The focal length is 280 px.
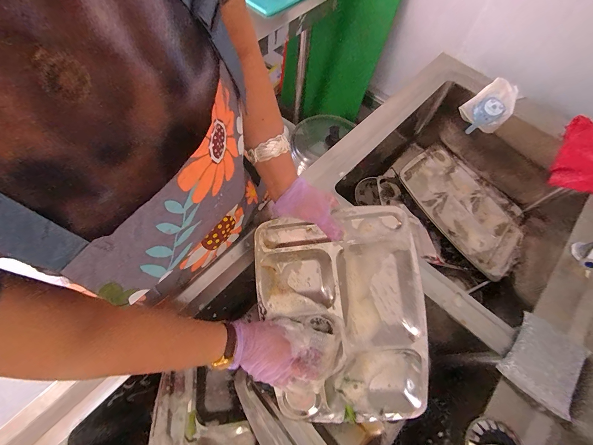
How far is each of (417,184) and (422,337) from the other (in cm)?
42.0

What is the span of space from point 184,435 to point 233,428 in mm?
81

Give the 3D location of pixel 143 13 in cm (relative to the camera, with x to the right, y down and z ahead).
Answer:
(-8.7, -11.9, 16.0)

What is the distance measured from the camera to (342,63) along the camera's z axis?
1.089m

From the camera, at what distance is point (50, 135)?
15.0 centimetres

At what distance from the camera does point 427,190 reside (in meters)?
0.706

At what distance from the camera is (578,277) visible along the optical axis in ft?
1.665

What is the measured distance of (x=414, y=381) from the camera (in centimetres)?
44.1

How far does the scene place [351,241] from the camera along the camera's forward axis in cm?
42.3

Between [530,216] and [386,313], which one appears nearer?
[386,313]

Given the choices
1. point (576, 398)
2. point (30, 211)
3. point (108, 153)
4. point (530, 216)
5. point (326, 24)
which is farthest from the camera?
point (326, 24)

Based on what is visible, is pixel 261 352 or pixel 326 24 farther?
pixel 326 24

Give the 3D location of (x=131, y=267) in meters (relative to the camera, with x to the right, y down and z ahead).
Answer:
(-0.127, 0.035, 0.216)

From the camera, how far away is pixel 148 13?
161 millimetres

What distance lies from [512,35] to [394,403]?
1063mm

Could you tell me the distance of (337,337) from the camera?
1.466 feet

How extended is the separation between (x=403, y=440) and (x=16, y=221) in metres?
0.589

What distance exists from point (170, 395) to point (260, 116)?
0.442 metres

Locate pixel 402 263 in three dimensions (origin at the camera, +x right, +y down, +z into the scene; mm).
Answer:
(163, 62, 428)

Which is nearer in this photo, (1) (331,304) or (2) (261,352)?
(2) (261,352)

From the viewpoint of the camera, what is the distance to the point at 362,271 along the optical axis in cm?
45.0

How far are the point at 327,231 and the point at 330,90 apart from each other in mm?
936

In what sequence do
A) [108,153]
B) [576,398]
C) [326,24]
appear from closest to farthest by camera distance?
[108,153] < [576,398] < [326,24]
